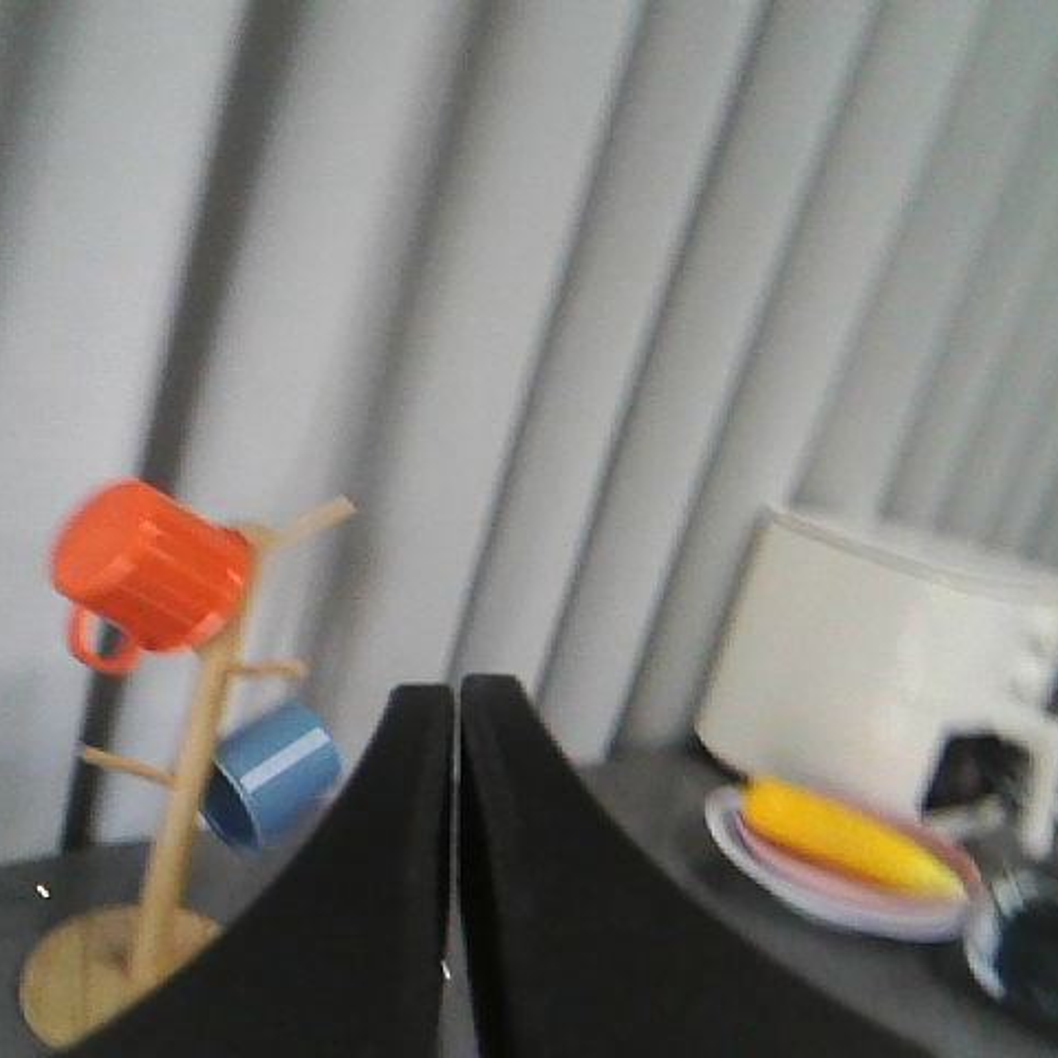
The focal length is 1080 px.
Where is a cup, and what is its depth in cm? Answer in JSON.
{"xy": [276, 765], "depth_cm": 59.2}
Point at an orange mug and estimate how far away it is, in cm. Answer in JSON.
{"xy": [144, 563], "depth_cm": 49.1}
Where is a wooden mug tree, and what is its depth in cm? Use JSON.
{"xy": [109, 953], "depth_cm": 62.2}
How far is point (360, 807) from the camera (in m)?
0.086
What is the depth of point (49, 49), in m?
0.544
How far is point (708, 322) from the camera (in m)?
0.849
